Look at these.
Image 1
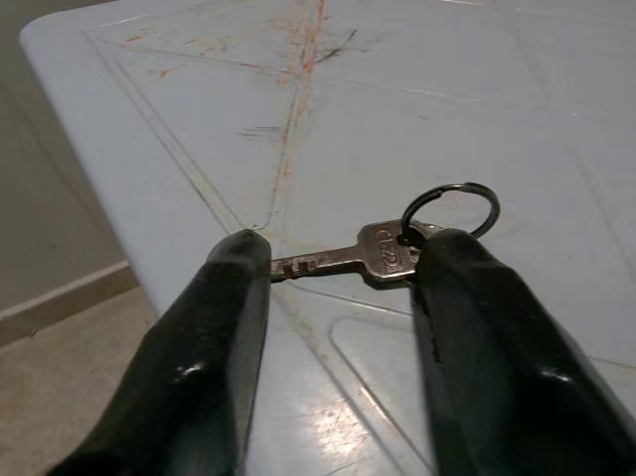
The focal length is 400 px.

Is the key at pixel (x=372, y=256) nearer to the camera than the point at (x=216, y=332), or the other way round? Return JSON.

{"estimate": "point at (x=216, y=332)"}

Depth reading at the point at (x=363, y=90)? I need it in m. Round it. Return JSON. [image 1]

{"estimate_m": 0.17}

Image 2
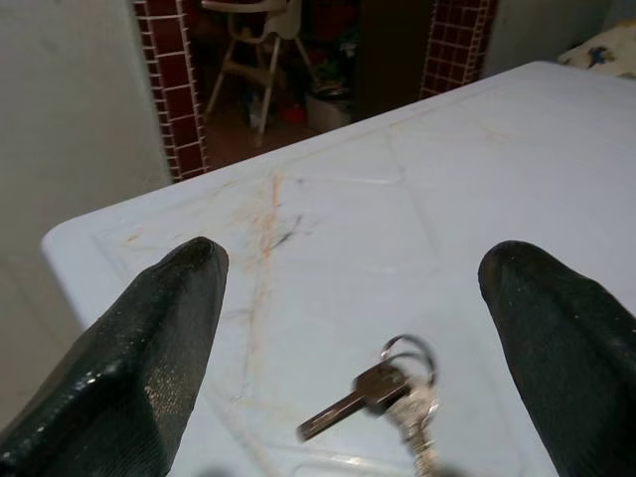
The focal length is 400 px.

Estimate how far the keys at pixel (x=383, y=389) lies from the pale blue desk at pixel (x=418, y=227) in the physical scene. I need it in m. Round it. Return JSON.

{"estimate_m": 0.14}

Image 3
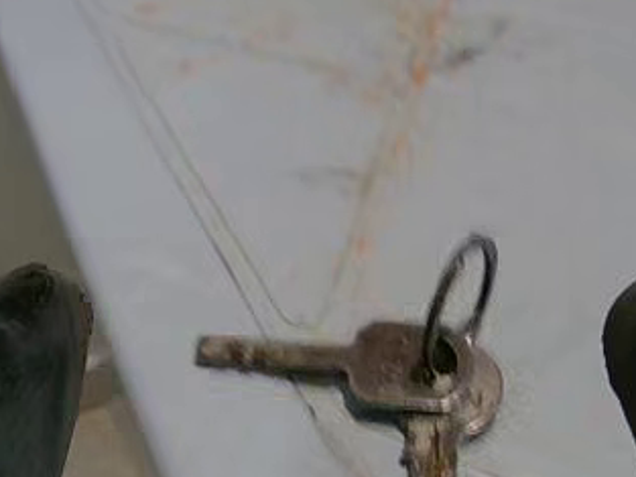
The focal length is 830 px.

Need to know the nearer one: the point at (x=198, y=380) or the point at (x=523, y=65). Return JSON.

{"estimate": "point at (x=198, y=380)"}

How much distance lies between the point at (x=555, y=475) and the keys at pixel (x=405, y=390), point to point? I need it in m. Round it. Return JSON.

{"estimate_m": 0.03}

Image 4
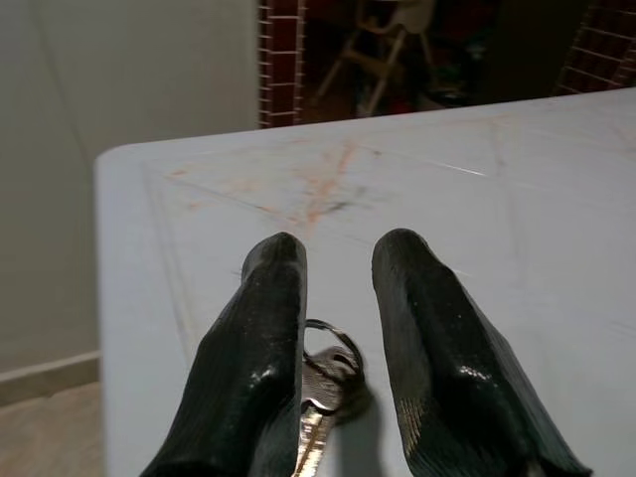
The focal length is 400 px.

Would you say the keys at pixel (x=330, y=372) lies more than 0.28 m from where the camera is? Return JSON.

{"estimate": false}

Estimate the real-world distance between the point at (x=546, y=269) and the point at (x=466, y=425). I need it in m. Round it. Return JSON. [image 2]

{"estimate_m": 0.11}

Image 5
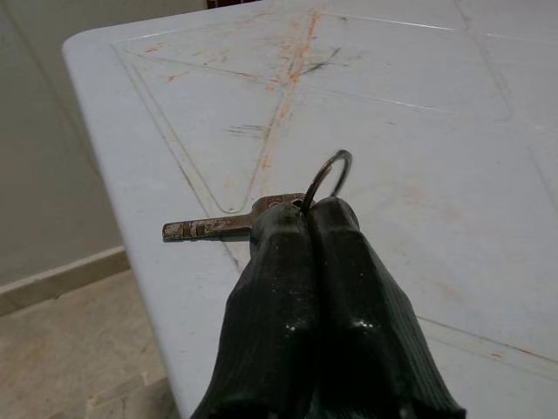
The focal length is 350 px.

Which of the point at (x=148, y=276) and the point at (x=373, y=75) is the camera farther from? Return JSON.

{"estimate": "point at (x=373, y=75)"}

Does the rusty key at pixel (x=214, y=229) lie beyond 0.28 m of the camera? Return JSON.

{"estimate": false}

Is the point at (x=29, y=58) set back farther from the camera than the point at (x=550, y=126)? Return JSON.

{"estimate": true}

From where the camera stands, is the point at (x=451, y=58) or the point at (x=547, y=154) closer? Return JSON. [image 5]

{"estimate": "point at (x=547, y=154)"}

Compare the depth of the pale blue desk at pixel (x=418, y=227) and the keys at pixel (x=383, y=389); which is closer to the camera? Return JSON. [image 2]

{"estimate": "keys"}

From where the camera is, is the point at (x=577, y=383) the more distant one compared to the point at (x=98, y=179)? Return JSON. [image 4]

{"estimate": false}

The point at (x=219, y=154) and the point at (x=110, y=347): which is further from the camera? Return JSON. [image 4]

{"estimate": "point at (x=219, y=154)"}

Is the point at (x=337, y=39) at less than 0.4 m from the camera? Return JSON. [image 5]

{"estimate": true}

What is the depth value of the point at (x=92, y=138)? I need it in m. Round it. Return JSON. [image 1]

{"estimate_m": 0.14}

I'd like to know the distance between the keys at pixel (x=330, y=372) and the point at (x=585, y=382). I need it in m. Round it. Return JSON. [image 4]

{"estimate_m": 0.10}

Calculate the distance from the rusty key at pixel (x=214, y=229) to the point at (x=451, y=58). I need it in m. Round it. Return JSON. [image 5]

{"estimate_m": 0.18}

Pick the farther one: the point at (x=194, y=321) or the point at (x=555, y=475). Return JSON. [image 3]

{"estimate": "point at (x=194, y=321)"}

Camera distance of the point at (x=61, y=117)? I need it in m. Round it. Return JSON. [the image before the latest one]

{"estimate_m": 0.59}

